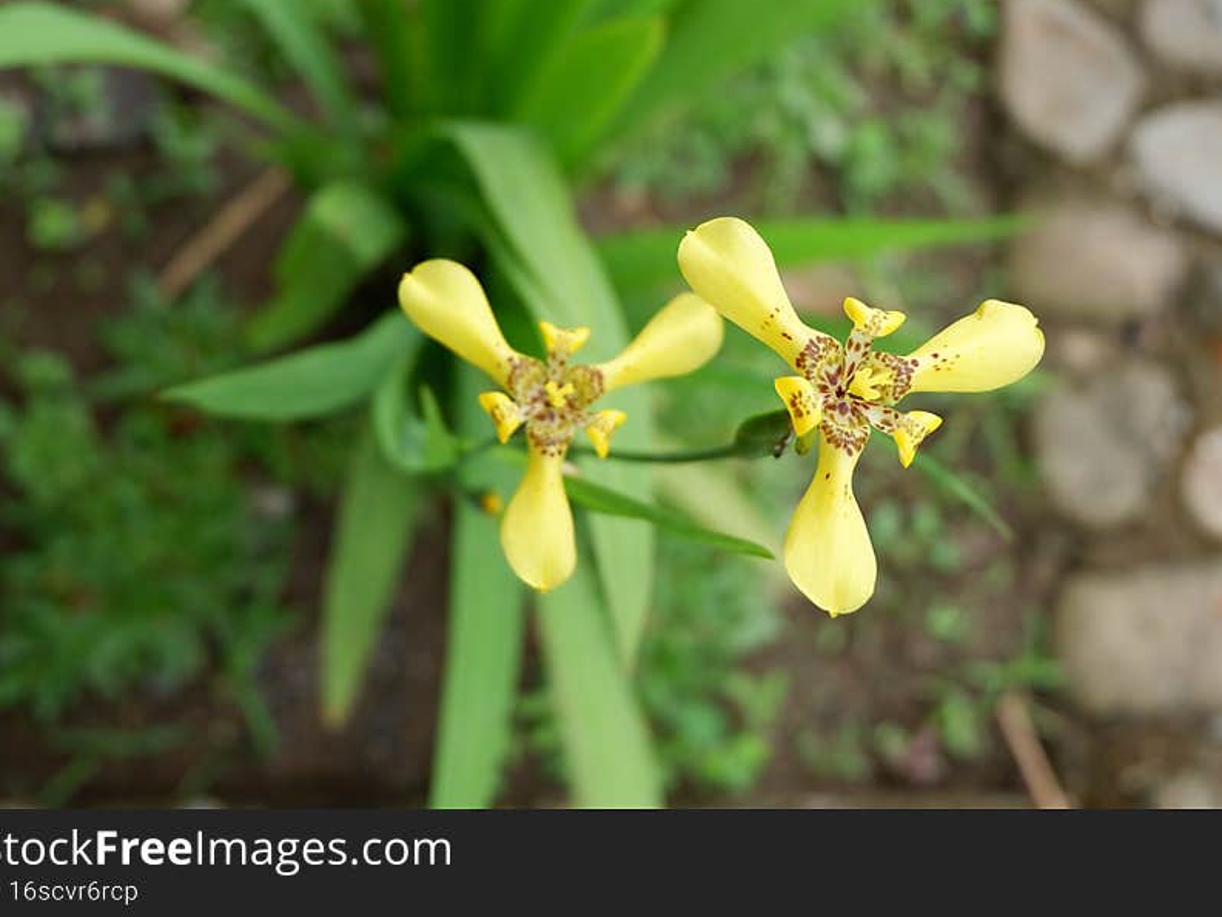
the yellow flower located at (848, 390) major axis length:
6 centimeters
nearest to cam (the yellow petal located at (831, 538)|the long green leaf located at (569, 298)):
the yellow petal
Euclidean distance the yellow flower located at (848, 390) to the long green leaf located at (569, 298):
11 centimeters
